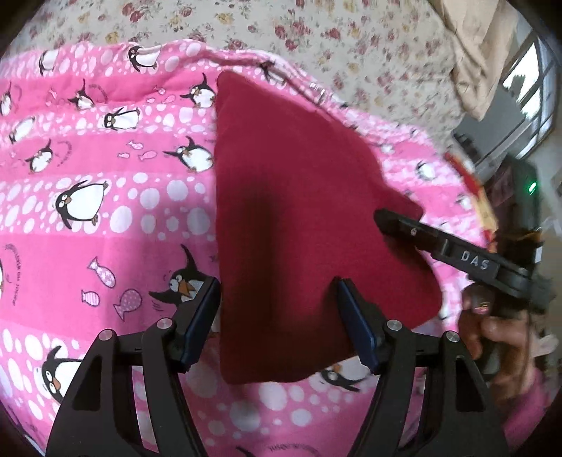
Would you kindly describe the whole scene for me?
A piece of dark red fabric lies on a bright pink cloth printed with penguins, fish and pale dots, with a floral-patterned fabric behind it. Two black gripper fingers reach in from the bottom of the view. On the right, a hand is holding a black device with a handle.
How far away from the viewer does the pink penguin blanket at column 105, row 218 sit, in millimeters?
About 122 millimetres
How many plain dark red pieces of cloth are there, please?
There is one plain dark red piece of cloth.
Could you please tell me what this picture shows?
A black gripper is positioned around a folded dark red cloth lying on a pink fabric patterned with penguins.
